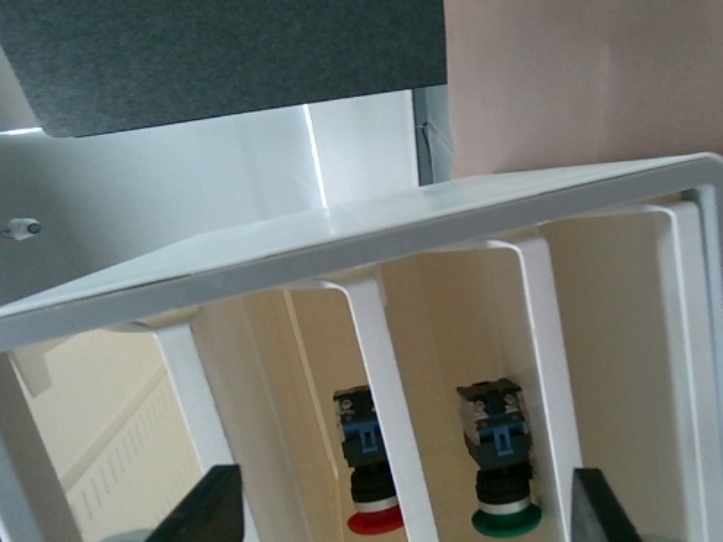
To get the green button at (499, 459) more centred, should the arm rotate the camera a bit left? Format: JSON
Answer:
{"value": "no"}
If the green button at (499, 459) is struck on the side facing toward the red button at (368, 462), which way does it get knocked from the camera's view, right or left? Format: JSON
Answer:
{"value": "right"}
